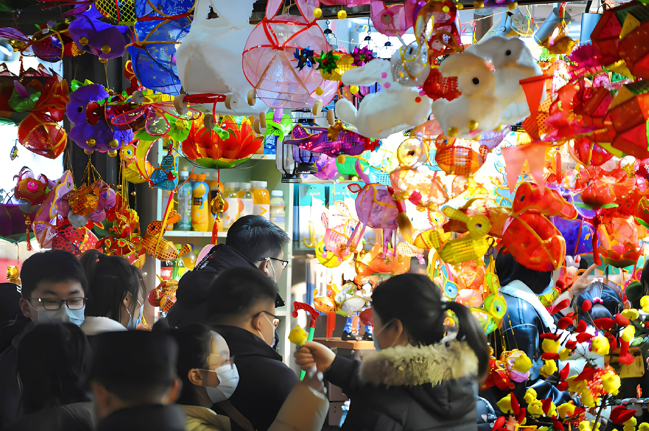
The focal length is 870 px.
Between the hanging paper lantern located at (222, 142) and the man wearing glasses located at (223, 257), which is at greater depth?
the man wearing glasses

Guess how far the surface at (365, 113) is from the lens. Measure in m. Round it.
2.5 m

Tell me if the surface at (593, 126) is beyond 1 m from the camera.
yes

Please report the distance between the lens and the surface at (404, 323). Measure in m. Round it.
2.7 m

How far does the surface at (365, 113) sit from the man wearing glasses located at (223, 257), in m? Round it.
1.2 m

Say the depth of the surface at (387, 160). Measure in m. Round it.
3.3 m

